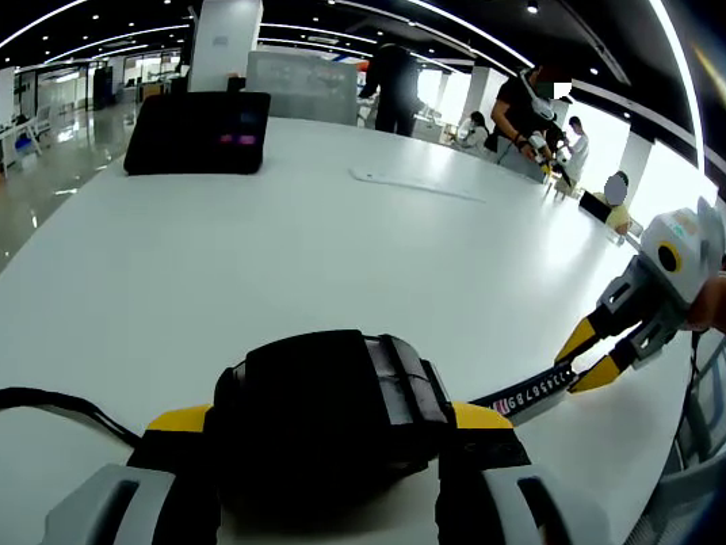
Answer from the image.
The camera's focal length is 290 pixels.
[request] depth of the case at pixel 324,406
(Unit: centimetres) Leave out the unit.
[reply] 6.7
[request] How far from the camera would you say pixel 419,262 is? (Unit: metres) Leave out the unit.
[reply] 0.310
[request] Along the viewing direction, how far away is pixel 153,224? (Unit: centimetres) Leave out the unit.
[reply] 25.2
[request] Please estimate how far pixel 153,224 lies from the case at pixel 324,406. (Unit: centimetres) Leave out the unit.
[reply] 30.0
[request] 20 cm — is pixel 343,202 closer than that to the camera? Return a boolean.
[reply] false
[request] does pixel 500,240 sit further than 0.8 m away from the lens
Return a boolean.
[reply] false
